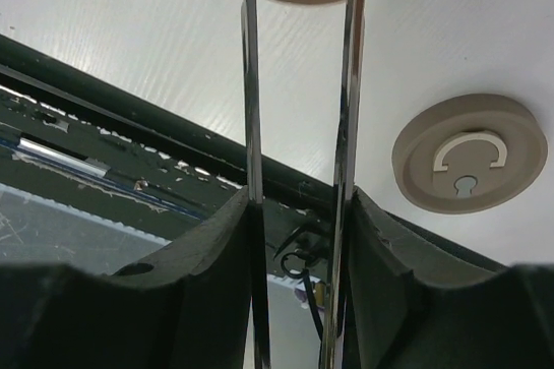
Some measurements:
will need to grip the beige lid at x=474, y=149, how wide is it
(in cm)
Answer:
About 11.2 cm.
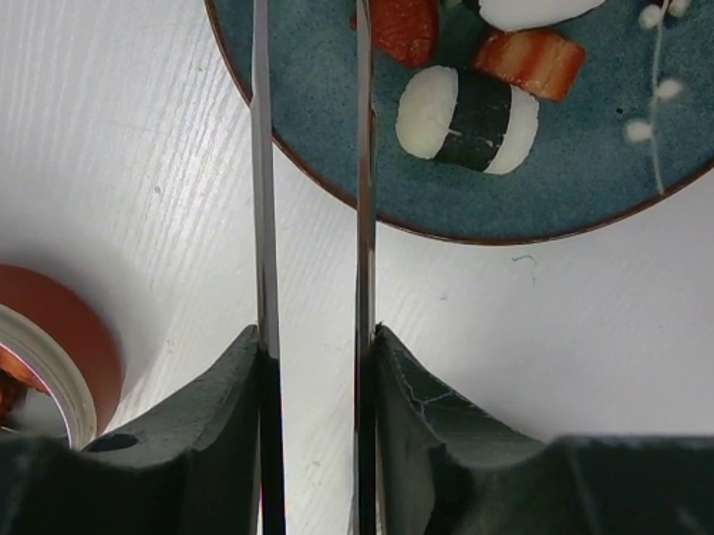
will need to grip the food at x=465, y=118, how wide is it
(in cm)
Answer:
About 3.1 cm.
